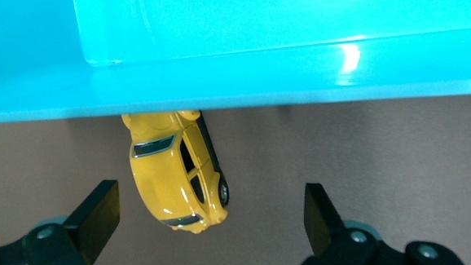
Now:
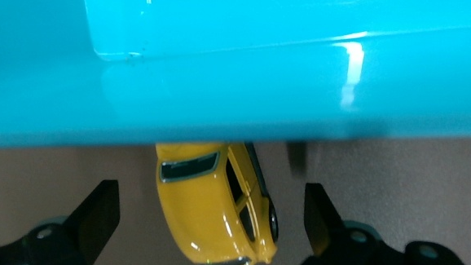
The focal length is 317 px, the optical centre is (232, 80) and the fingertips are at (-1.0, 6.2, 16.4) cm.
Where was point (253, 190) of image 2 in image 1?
[205, 165]
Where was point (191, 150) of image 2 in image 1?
[156, 133]
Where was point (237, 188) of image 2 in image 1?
[190, 162]
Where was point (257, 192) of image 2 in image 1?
[208, 166]
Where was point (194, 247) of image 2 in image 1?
[158, 208]
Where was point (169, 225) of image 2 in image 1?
[140, 191]
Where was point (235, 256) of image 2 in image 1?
[189, 214]
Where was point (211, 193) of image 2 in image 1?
[169, 166]
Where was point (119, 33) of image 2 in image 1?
[104, 45]
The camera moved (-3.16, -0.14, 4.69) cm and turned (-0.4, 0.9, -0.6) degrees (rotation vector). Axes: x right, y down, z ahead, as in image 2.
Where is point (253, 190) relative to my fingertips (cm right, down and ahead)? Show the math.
Same point in image 1: (205, 165)
Lens distortion: small
Corrected for the turn = (205, 165) rotated by (0.4, -0.9, 0.6) degrees = (199, 162)
Parallax in x = 199 - 253 = -54 px
Pixels from centre = 199 - 232 = -33 px
Depth = (focal length · move right - pixels from centre · move ahead) / parallax = (317 · (-3.16) - (-33) · 4.69) / (-54) = (-1001.72 - (-154.77)) / (-54) = -846.95 / (-54) = 15.7 cm
Right of the camera = (x - centre x) · depth / focal length = (253 - 232) · 15.7 / 317 = 1.0 cm
Down from the camera = (y - centre y) · depth / focal length = (190 - 80) · 15.7 / 317 = 5.4 cm
From the fingertips = (right, down, depth) - fingertips = (1.0, 5.4, 15.7) - (-1.0, 6.2, 16.4) = (2.0, -0.8, -0.7) cm
Would closing now pinch that exact spot? maybe
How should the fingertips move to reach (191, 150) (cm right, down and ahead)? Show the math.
Same point in image 1: (156, 133)
Lens distortion: small
Corrected for the turn = (156, 133) rotated by (0.4, -0.9, 0.6) degrees = (150, 130)
Parallax in x = 150 - 191 = -41 px
Pixels from centre = 150 - 232 = -82 px
Depth = (focal length · move right - pixels from centre · move ahead) / parallax = (317 · (-3.16) - (-82) · 4.69) / (-41) = (-1001.72 - (-384.58)) / (-41) = -617.14 / (-41) = 15.1 cm
Right of the camera = (x - centre x) · depth / focal length = (191 - 232) · 15.1 / 317 = -2.0 cm
Down from the camera = (y - centre y) · depth / focal length = (150 - 80) · 15.1 / 317 = 3.3 cm
From the fingertips = (right, down, depth) - fingertips = (-2.0, 3.3, 15.1) - (-1.0, 6.2, 16.4) = (-1.0, -2.9, -1.3) cm
Would closing now pinch that exact spot? no
